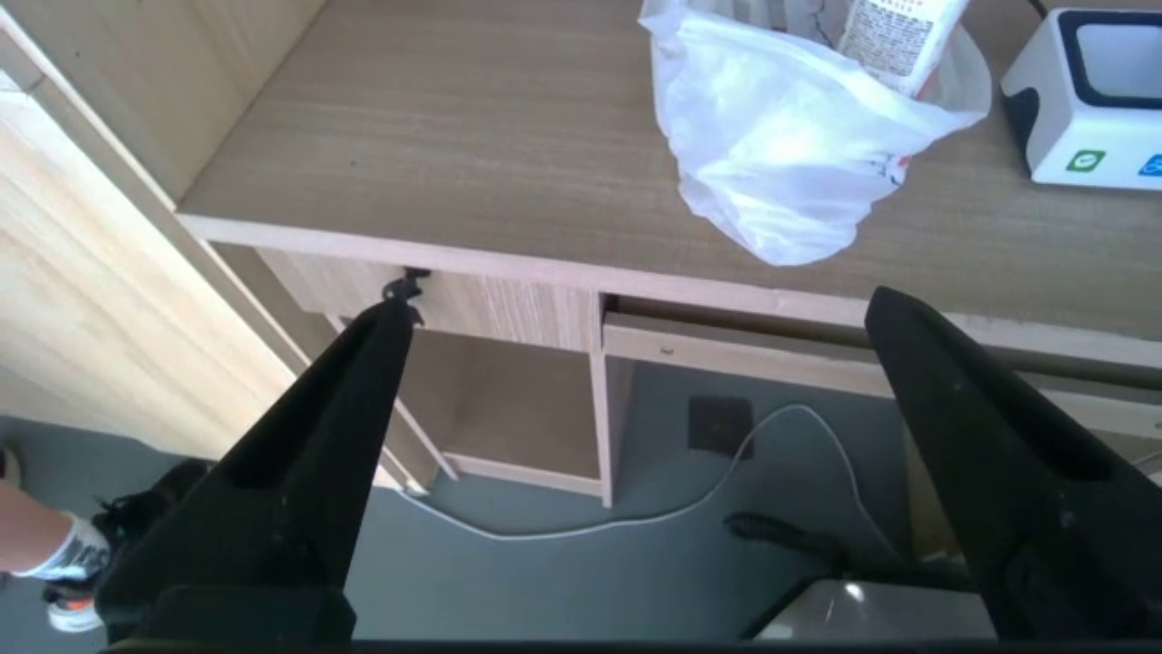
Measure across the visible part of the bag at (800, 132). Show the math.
Actual size ≈ 17.2 cm
Edge pixels: (663, 132), (954, 132)
Apparent size = 954 − 663 = 291 px
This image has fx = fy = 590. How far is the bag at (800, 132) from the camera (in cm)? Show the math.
Distance = focal length × actual size / apparent size = 590 × 17.2 / 291 = 34.9 cm
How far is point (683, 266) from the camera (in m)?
0.394
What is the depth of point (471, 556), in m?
0.986
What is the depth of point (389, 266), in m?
0.460
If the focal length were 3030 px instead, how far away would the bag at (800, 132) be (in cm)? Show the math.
Distance = focal length × actual size / apparent size = 3030 × 17.2 / 291 = 179.1 cm
